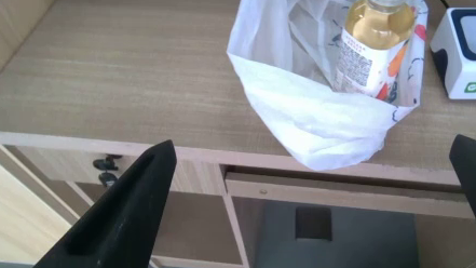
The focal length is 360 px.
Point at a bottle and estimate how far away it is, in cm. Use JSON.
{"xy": [380, 19], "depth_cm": 33.2}
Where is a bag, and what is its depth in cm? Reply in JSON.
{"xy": [329, 125], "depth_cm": 37.9}
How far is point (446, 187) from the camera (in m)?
0.52
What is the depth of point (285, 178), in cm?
51.7
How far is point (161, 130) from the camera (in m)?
0.44
